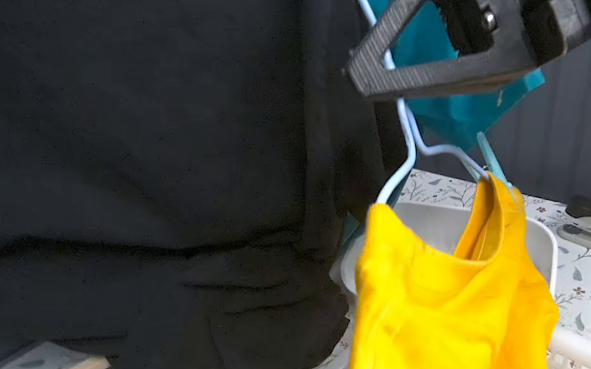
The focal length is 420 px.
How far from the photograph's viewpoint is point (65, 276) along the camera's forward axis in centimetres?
40.6

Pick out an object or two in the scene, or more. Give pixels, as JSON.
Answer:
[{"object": "small blue-green clothespin", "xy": [486, 151]}]

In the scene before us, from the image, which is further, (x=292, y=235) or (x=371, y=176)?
(x=292, y=235)

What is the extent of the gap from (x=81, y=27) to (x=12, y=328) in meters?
0.232

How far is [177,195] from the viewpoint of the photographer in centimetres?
40.7

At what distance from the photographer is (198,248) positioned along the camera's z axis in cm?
45.1

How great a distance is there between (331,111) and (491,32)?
0.188m

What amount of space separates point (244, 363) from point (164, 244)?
0.129 metres

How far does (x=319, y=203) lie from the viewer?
1.237 ft

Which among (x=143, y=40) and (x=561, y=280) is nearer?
(x=143, y=40)

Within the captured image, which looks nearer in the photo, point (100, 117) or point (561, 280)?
point (100, 117)

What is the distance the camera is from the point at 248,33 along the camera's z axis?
1.199ft

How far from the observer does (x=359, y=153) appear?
1.221ft

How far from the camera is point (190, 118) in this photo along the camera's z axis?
0.384m

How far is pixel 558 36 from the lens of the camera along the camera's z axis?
15.9 cm

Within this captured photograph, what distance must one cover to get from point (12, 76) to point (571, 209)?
62.3 centimetres

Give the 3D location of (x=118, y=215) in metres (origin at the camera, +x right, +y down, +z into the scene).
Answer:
(-0.141, 0.028, 0.407)

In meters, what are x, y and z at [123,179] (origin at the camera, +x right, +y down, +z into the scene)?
(-0.133, 0.000, 0.399)
